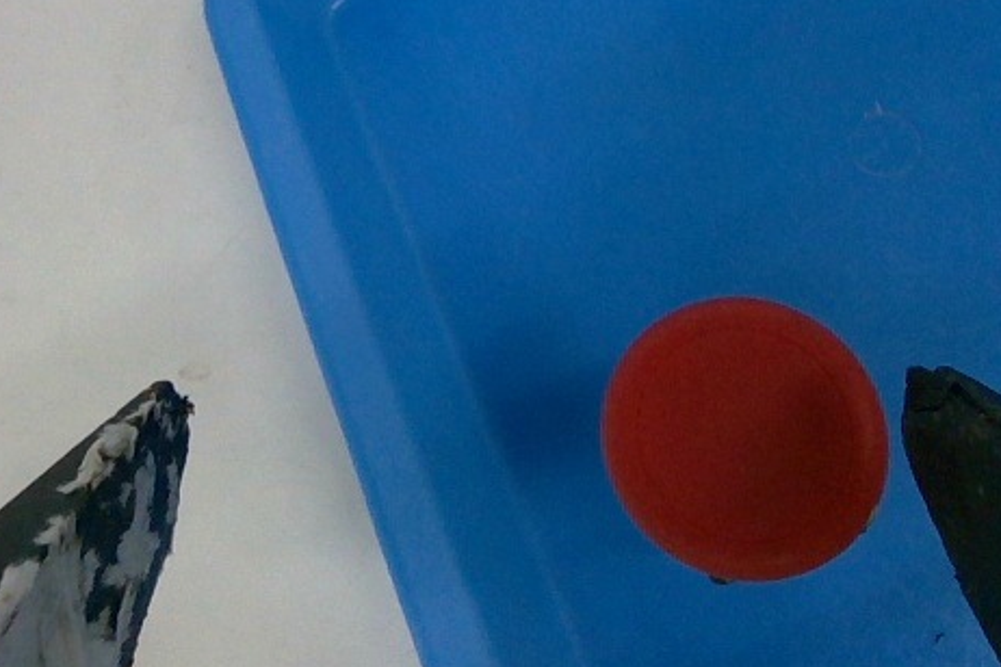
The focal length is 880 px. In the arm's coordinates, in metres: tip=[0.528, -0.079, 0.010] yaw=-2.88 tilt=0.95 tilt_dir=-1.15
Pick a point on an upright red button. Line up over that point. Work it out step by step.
Upright red button: at (746, 438)
Spot straight below the gripper: (582, 431)
Offset right in the picture ≈ 0.022 m
Offset up in the picture ≈ -0.002 m
Picture right, in the arm's axes = (cos(yaw), sin(yaw)) = (cos(-2.88), sin(-2.88)) = (-0.966, -0.259)
Picture up, in the arm's axes = (-sin(yaw), cos(yaw)) = (0.259, -0.966)
Move = offset right · picture right + offset up · picture up = 0.022 · (-0.966, -0.259) + (-0.002) · (0.259, -0.966) = (-0.022, -0.004) m
Goal = tip + move = (0.528, -0.079) + (-0.022, -0.004) = (0.506, -0.083) m
Distance to move = √((-0.022)² + (-0.004)²) = 0.022 m
Lined up already (within 0.02 m)? 0.022 ≥ 0.02, so no
